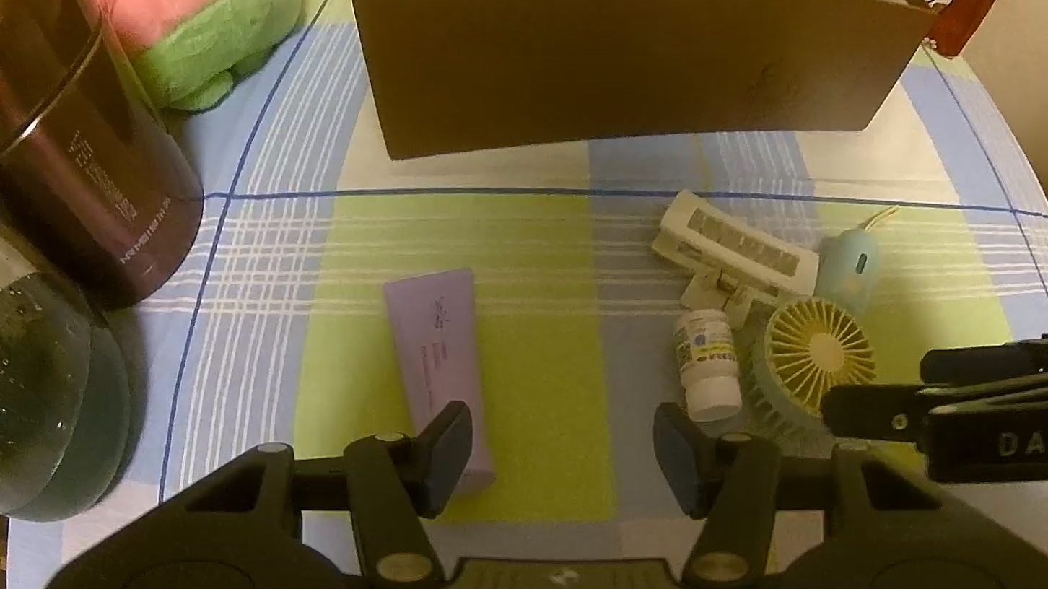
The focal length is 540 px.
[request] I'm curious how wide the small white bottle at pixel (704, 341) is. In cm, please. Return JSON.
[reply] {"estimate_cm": 2.6}
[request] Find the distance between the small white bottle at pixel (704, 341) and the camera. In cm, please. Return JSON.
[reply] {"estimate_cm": 23.6}
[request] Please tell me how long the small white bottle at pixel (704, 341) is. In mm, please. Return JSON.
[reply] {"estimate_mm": 51}
